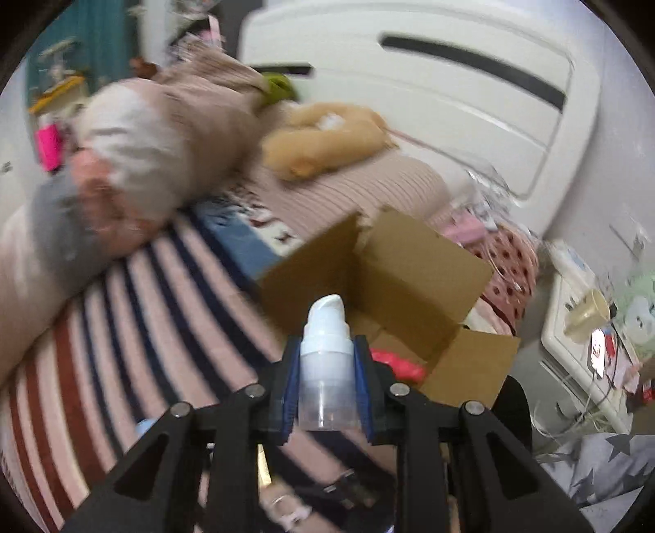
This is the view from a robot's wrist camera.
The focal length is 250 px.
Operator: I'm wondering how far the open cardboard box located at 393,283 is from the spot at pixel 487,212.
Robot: 42 cm
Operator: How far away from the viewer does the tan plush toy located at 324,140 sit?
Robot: 45 cm
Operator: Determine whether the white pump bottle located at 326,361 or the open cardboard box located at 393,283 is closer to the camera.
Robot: The white pump bottle
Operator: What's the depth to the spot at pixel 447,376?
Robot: 20 cm
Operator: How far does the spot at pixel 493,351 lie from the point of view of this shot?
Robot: 19 cm
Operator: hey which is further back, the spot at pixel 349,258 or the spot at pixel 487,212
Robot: The spot at pixel 487,212
